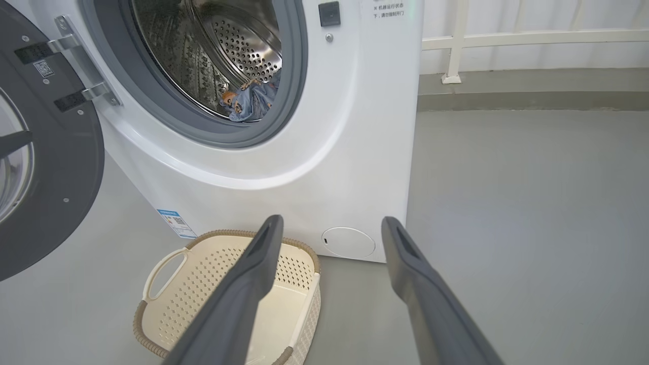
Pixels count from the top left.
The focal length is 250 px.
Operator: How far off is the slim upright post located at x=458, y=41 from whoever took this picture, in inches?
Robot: 33.0 in
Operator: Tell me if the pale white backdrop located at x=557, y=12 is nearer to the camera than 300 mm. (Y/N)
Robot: N
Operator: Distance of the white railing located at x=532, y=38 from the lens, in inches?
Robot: 31.4 in
